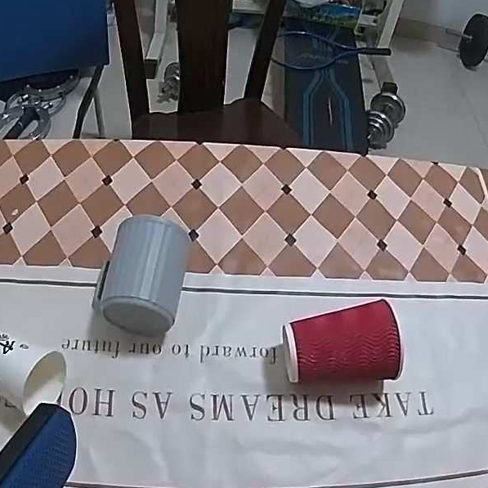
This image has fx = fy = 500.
### Would a hand coming straight in from the left edge of the frame pass the red ribbed cup at x=355, y=342's horizontal position before reaching the white paper cup at x=29, y=374's? Format: JSON
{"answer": "no"}

### In a left-right flipped copy of this picture, which side would the white paper cup at x=29, y=374 be on relative to the black disc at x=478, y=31, left or right? Format: JSON
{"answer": "right"}

### If the red ribbed cup at x=355, y=342 is struck on the side facing away from the black disc, which way does it get knocked from the camera's view, right or left? Format: JSON
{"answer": "right"}

### Trimming the image from the top edge downward, which of the black disc or the red ribbed cup at x=355, y=342 stays visible longer? Format: JSON
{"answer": "the red ribbed cup"}

